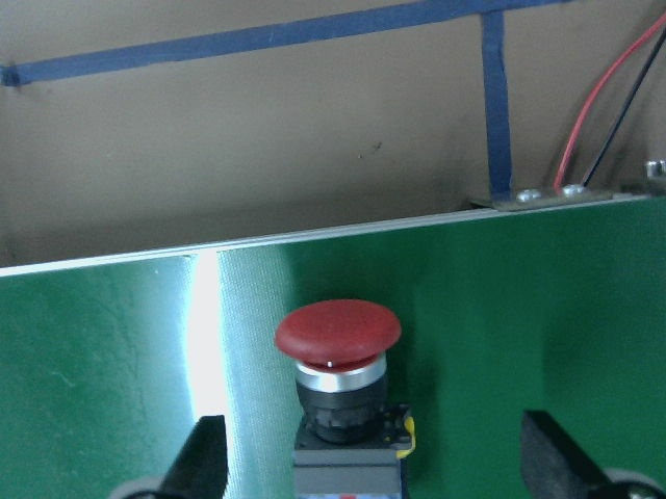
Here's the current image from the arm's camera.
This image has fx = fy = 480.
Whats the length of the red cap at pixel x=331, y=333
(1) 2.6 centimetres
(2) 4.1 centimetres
2
